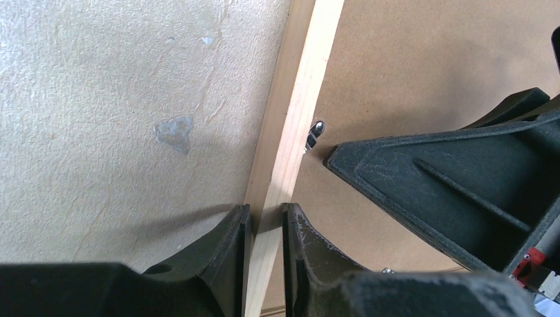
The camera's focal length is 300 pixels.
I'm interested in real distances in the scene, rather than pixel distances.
Question: How far is point <493, 224> to point <259, 208>?
Answer: About 9.9 cm.

Question: Is point <39, 211> nearer to the point the photo was taken from than point <502, 88>? Write 1 for yes and 0 for no.
Answer: 1

Question: For this image, determine the depth of point <259, 208>.
Answer: Its depth is about 14.3 cm.

Question: Estimate depth: point <191, 46>.
Answer: 12.3 cm or so.

Question: Say the depth of point <493, 224>.
Answer: Roughly 11.8 cm from the viewpoint.

